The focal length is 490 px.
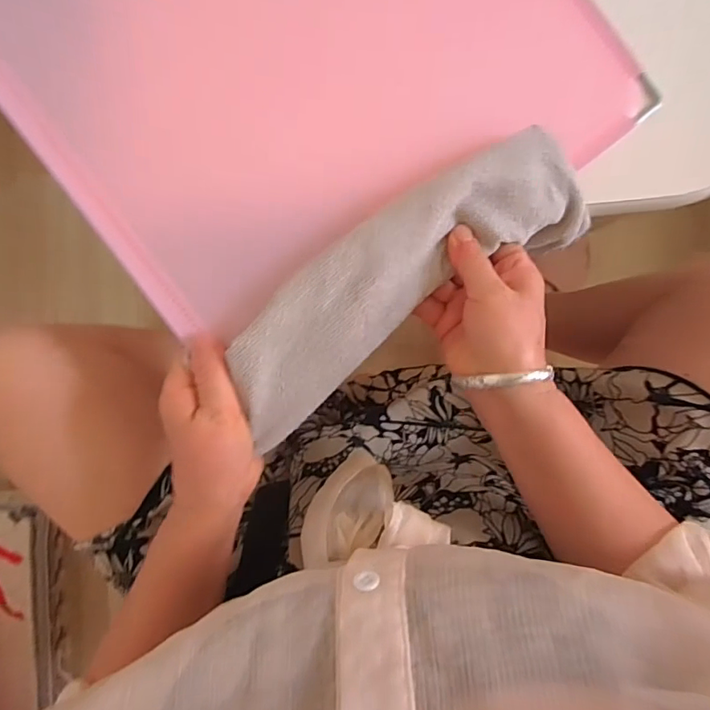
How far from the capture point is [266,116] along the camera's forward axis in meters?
0.402

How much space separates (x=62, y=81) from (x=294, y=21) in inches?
7.24

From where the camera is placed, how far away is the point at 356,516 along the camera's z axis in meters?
0.328

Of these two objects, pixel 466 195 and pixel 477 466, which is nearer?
pixel 466 195

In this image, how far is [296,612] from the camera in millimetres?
201

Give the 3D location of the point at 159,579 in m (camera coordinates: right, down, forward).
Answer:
(-0.116, 0.134, 0.295)

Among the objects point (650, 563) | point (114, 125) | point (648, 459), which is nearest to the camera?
point (650, 563)

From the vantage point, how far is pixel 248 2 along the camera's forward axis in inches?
15.10

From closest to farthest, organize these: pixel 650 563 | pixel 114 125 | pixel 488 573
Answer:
pixel 488 573 < pixel 650 563 < pixel 114 125

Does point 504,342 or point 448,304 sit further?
point 448,304

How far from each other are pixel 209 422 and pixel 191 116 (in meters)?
0.237

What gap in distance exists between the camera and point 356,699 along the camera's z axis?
17.4cm

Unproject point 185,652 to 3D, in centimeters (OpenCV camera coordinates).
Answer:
(-6.5, 11.4, 18.9)

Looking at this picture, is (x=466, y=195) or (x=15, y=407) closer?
(x=466, y=195)

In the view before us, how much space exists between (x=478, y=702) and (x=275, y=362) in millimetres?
192

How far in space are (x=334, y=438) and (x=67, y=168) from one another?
0.276 m

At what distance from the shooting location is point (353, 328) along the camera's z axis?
0.298 metres

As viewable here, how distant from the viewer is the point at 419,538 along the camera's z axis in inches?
12.14

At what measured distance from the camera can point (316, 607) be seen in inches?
7.97

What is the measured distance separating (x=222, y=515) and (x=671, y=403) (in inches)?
12.77

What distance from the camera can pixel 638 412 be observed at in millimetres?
379

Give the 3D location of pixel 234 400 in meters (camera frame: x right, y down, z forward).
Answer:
(-0.072, 0.027, 0.296)

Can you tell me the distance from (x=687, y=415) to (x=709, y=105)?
21.9 cm
